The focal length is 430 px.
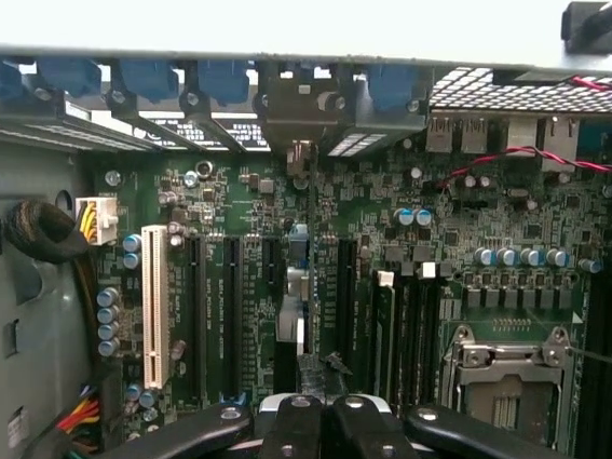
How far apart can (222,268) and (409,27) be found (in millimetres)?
174

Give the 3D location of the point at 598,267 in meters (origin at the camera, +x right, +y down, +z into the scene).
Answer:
(0.160, 0.021, 0.232)

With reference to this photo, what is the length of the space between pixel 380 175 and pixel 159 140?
114 mm

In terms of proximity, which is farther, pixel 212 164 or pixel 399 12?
pixel 212 164

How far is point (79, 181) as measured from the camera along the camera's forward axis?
22.2cm

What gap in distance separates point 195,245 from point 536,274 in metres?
0.19

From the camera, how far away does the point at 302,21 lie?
0.252 feet

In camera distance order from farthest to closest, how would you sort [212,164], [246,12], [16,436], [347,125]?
[212,164] > [16,436] > [347,125] > [246,12]

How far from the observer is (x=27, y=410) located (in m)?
0.18

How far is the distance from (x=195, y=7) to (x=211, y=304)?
0.585ft

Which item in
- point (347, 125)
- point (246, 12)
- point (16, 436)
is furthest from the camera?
point (16, 436)

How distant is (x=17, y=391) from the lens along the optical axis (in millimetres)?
175

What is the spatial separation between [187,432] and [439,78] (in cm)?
12.4

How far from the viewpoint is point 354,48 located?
77mm

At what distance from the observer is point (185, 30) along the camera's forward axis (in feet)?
0.25

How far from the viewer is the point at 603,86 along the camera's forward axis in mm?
123

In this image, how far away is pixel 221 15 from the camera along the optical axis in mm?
76

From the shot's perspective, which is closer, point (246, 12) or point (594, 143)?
point (246, 12)

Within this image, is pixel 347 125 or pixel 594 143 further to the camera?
pixel 594 143

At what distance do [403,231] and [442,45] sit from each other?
16.1 centimetres

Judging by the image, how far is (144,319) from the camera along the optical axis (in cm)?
21.7

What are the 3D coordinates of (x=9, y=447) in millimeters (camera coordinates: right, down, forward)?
(-122, 90, 170)

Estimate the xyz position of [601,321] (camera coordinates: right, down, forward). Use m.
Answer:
(0.168, 0.052, 0.240)
